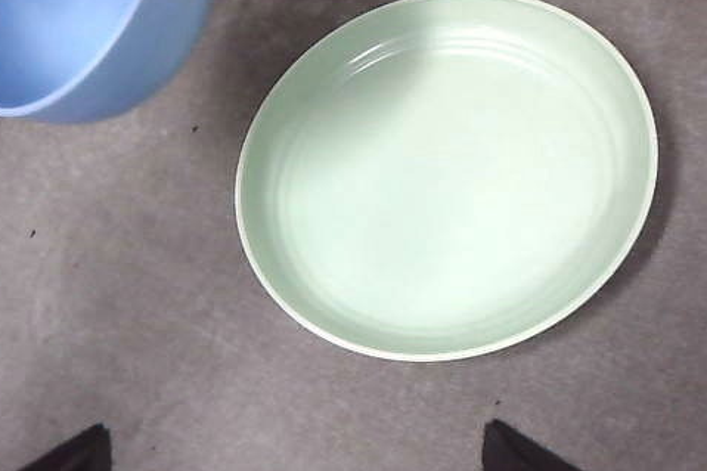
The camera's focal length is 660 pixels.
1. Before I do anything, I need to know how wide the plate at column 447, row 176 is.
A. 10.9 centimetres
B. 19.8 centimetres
B
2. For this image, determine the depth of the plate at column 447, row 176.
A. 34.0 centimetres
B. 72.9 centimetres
A
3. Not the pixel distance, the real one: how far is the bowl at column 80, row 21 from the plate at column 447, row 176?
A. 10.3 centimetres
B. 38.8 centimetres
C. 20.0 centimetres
C
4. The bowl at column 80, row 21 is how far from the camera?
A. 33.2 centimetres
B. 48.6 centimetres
A
